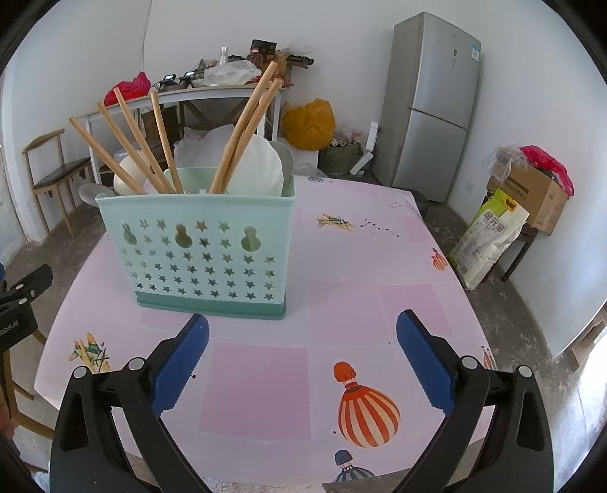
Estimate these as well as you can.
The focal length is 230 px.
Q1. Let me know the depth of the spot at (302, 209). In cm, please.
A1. 45 cm

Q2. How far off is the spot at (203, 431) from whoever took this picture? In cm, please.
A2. 14 cm

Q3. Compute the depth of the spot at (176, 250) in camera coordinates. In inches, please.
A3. 7 in

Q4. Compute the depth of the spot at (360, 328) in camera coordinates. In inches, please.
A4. 10 in

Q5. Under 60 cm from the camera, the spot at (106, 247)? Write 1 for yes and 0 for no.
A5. 1

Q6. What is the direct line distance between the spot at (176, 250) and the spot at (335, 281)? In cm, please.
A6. 20 cm

